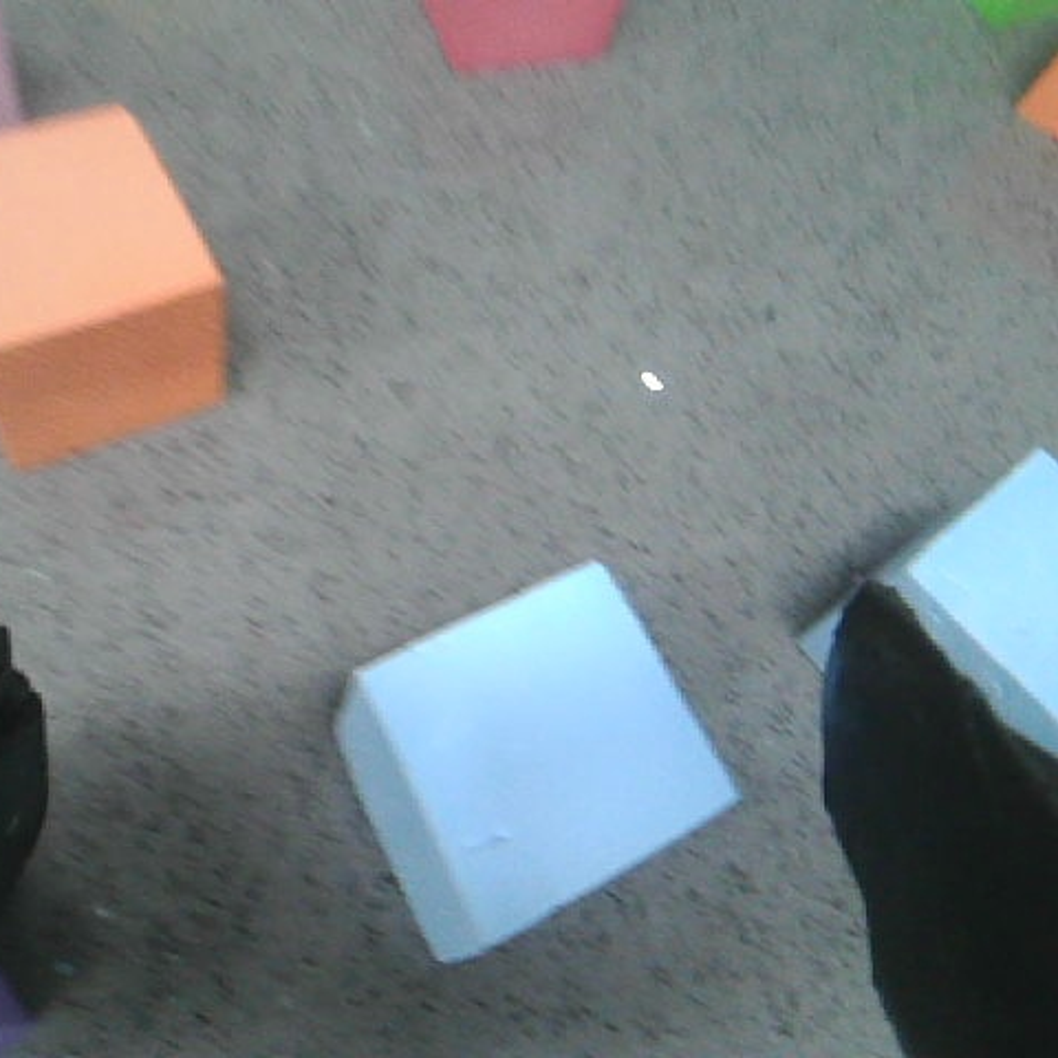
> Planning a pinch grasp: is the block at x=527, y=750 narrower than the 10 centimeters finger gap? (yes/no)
yes
